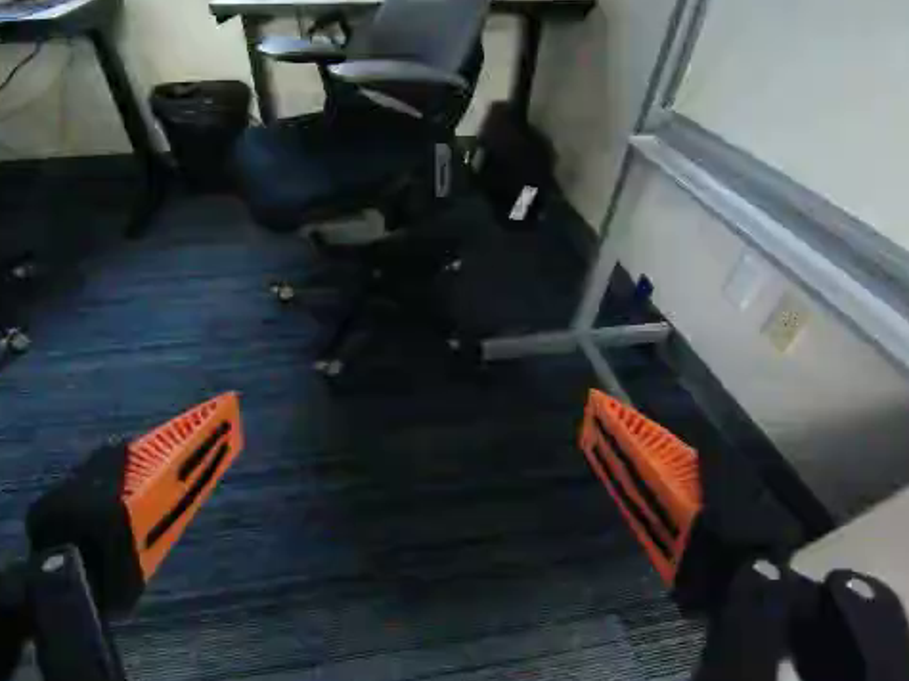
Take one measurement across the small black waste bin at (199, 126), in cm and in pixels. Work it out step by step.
Actual size ≈ 43.8 cm
Opposite edges: (199, 83), (199, 190)
Apparent size = 190 - 83 = 107 px
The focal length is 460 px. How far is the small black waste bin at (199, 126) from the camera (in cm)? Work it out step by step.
Distance = focal length · actual size / apparent size = 460 · 43.8 / 107 = 188.3 cm
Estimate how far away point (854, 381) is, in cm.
79.8
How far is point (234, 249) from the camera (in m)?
1.696
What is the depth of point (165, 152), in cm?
211.6
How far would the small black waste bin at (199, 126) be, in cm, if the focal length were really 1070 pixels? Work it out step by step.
Distance = focal length · actual size / apparent size = 1070 · 43.8 / 107 = 438.0 cm
